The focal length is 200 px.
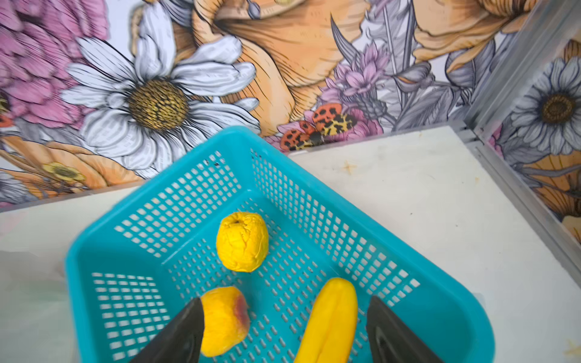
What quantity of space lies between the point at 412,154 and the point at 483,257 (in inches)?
6.77

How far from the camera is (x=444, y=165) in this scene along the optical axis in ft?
1.10

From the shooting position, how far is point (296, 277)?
0.28m

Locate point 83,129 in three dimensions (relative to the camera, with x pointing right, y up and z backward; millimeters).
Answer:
(-349, 103, -354)

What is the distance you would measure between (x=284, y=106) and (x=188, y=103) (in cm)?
15.8

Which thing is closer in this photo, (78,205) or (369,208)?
(369,208)

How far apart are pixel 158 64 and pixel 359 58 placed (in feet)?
0.95

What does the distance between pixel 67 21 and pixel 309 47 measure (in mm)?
295

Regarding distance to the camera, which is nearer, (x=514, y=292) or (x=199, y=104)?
(x=514, y=292)

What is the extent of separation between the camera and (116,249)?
0.27 meters

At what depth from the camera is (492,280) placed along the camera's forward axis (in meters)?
0.24

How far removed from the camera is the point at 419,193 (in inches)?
12.42

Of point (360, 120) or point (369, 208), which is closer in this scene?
point (369, 208)

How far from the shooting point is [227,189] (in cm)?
34.4

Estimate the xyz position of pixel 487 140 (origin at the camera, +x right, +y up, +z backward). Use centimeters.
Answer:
(38.1, 9.3, -38.3)

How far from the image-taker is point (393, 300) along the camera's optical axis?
0.21m

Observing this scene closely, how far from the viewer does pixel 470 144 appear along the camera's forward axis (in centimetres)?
36.6
